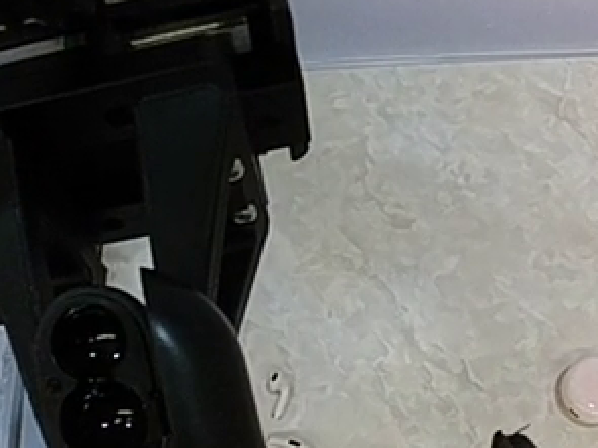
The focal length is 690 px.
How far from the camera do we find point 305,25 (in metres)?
0.661

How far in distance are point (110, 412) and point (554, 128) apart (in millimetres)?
562

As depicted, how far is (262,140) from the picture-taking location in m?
0.178

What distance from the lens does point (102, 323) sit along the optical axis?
0.123 m

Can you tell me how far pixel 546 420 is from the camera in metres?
0.450

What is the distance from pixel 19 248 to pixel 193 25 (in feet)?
0.208

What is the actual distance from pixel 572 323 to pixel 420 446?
0.495ft

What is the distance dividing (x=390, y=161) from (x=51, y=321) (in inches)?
18.91

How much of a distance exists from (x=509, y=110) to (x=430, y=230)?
159mm

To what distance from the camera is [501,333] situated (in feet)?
1.606

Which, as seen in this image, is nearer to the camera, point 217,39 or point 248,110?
point 217,39

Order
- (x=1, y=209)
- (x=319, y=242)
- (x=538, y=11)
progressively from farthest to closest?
(x=538, y=11) → (x=319, y=242) → (x=1, y=209)

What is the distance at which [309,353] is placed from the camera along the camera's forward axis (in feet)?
1.590

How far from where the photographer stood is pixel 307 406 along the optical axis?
462 millimetres

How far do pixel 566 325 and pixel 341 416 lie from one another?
0.180 m

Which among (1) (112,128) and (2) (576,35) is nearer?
(1) (112,128)

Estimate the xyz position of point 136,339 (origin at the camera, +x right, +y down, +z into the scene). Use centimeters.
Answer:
(-2.9, 2.1, 12.0)

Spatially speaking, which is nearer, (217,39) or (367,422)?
(217,39)

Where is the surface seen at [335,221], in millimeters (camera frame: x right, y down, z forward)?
(29, -2, 545)

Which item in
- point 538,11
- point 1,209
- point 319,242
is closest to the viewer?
point 1,209

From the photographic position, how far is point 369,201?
1.824 ft

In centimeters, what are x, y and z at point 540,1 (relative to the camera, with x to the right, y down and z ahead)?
(25.0, -22.5, 65.7)

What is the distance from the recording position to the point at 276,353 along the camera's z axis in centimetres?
48.5
